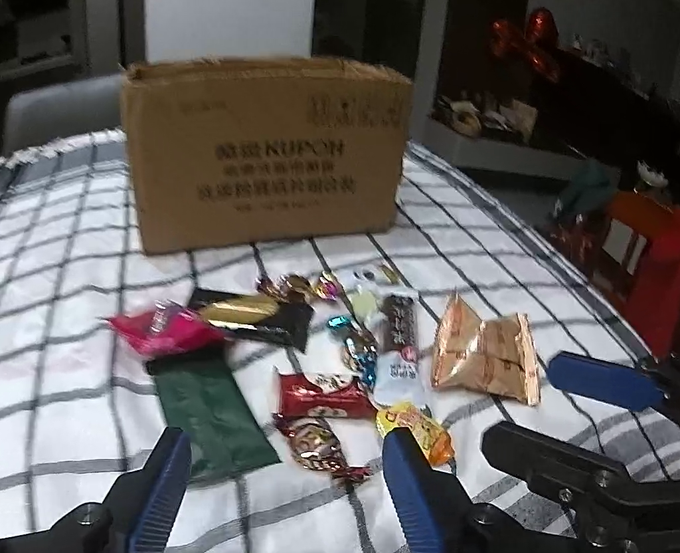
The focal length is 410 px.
### What's the camera depth reading for the spot at pixel [86, 203]? Tell me briefly.
Roughly 40.2 centimeters.

### Could you estimate how far the dark green packet located at [214, 415] is from the camera? Answer in a sentence.
Its depth is about 20.1 centimeters.

### Find the distance between the spot at pixel [11, 361] and the camera. Answer in a sentence.
The spot at pixel [11, 361] sits about 21.0 centimeters away.

### Depth to the brown cardboard box located at [263, 159], please. Answer in a sentence.
That's 30.7 centimeters.

### The checked cloth located at [24, 292] vs the foil-wrapped candy located at [317, 451], which is nearer the lens? Tell me briefly.
The foil-wrapped candy.

### Let me know the depth of the pink packet located at [164, 331]. Tell me briefly.
Somewhere near 21.5 centimeters.

### Tell me how far into the scene the red packet located at [324, 401] sits, measured from the camera. Tell me briefly.
Roughly 21.2 centimeters.

### Which is at a greater distance from the camera, the spot at pixel [263, 456] or the spot at pixel [112, 236]? Answer in a sentence.
The spot at pixel [112, 236] lies farther out.

